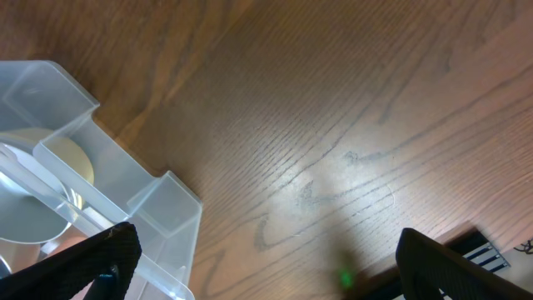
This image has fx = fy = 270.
The container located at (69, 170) lies to the gripper's left.
The container appears at a camera distance of 0.213 m.
